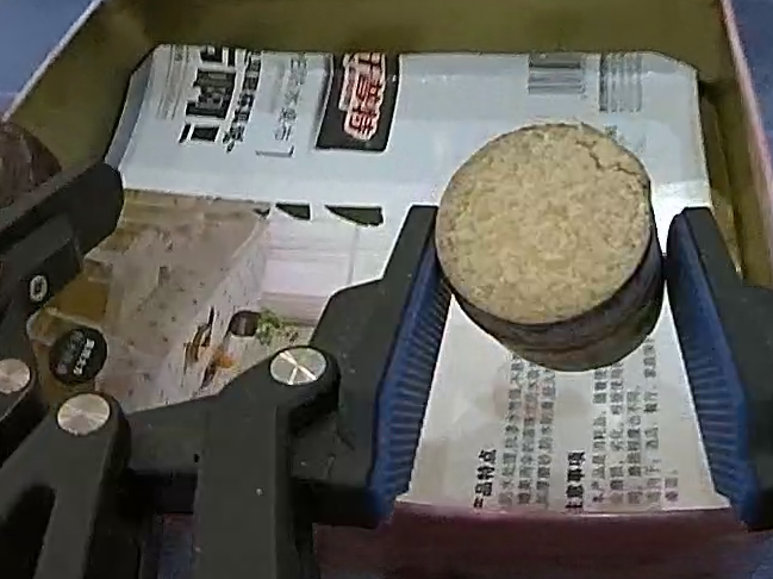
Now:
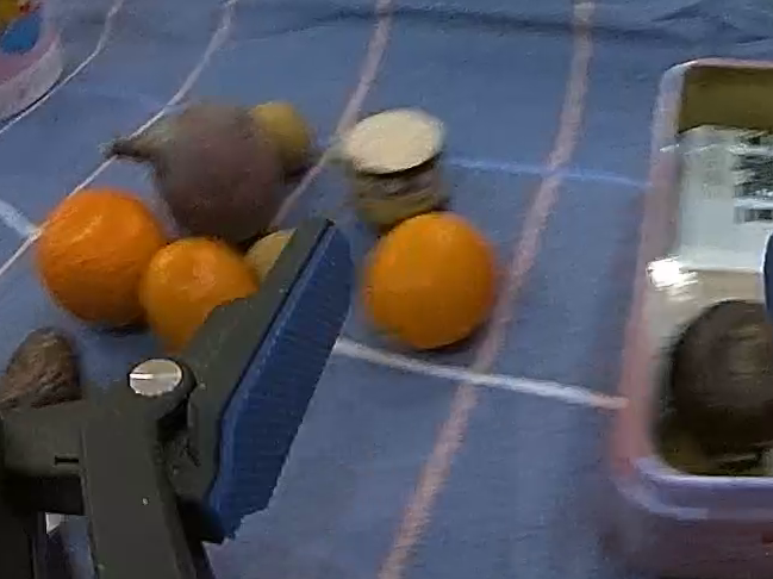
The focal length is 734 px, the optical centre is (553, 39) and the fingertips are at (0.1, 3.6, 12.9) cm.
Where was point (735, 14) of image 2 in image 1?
out of view
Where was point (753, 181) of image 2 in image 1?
[203, 98]
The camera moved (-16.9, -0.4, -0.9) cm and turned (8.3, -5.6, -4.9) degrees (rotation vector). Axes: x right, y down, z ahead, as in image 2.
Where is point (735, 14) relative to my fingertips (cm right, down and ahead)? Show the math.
Match in image 1: out of view, so can't triangulate
Depth ≈ 29.1 cm
Right of the camera ≈ 7.4 cm
Down from the camera ≈ -1.0 cm
Offset = (right, down, depth) − fingertips = (7.4, -1.0, 29.1) − (0.1, 3.6, 12.9) = (7.3, -4.6, 16.2) cm
Would the fingertips close on that exact spot? no
